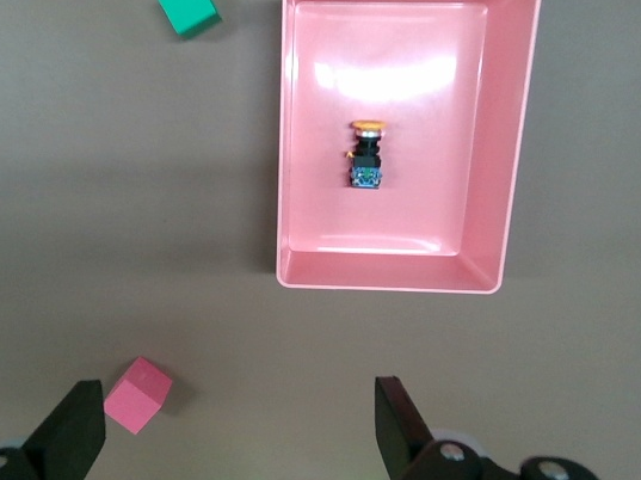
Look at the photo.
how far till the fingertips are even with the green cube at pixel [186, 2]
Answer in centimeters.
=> around 35.6 cm
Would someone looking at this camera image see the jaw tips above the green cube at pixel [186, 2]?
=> no
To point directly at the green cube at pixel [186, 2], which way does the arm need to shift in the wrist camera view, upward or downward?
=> up
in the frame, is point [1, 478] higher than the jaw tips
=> no
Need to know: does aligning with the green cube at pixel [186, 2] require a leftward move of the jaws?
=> yes
